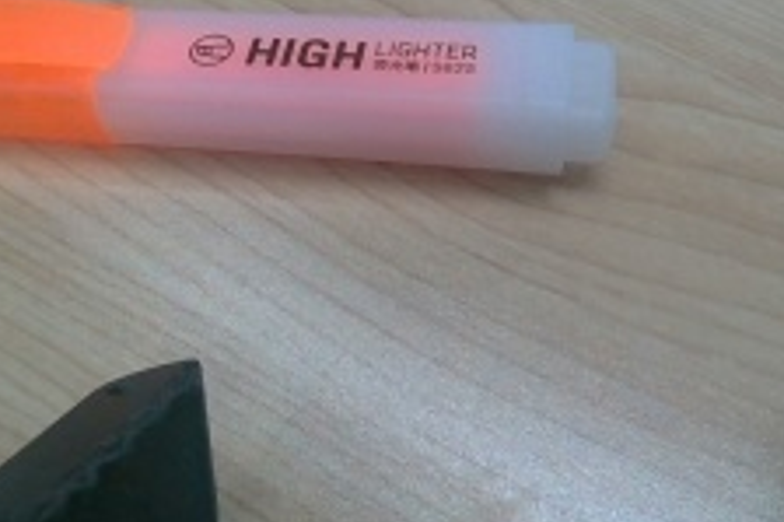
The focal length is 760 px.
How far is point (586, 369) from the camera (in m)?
0.110
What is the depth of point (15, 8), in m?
0.124
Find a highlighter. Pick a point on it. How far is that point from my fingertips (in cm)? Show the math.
Where the fingertips would meet: pixel (534, 397), depth ≈ 11.2 cm
Highlighter: pixel (243, 75), depth ≈ 11.9 cm
Forward = object depth - fingertip depth = 11.9 - 11.2 = 0.7 cm
Right of the fingertips ≈ -4.5 cm
Down from the fingertips ≈ -5.0 cm
Distance = √(forward² + right² + down²) = √(0.7² + (-4.5)² + (-5.0)²) = 6.8 cm
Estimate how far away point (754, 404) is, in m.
0.107
